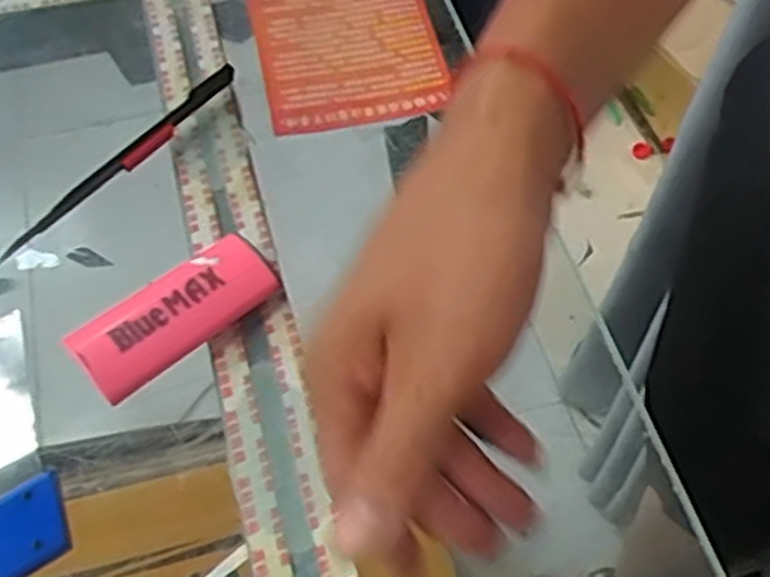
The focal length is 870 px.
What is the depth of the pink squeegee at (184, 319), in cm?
37.8
